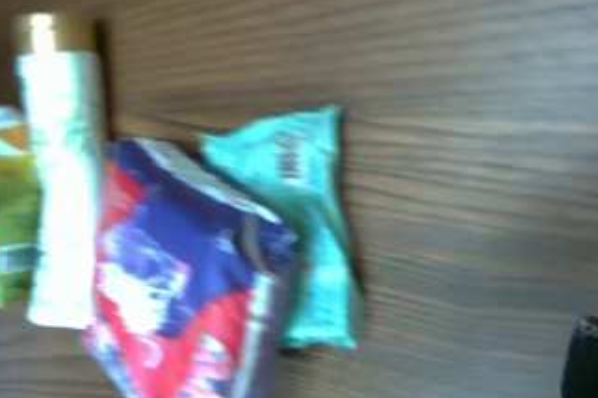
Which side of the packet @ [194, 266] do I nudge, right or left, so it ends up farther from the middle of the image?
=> right
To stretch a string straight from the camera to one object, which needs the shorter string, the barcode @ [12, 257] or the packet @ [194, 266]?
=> the packet
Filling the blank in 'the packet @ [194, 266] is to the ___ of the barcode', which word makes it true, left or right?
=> right
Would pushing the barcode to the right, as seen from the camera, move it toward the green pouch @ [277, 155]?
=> yes
